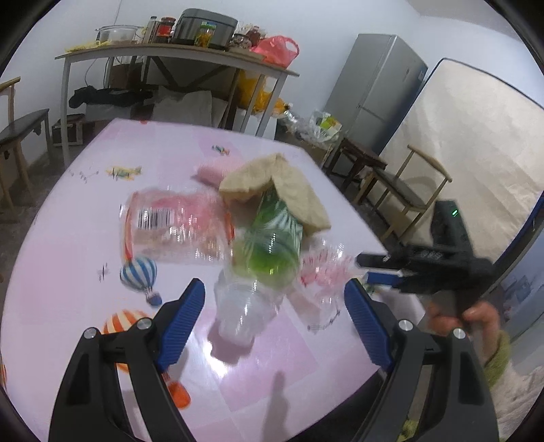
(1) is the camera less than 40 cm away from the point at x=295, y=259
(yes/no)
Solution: Yes.
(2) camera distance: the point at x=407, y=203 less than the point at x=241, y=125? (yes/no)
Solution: Yes.
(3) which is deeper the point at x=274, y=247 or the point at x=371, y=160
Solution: The point at x=371, y=160.
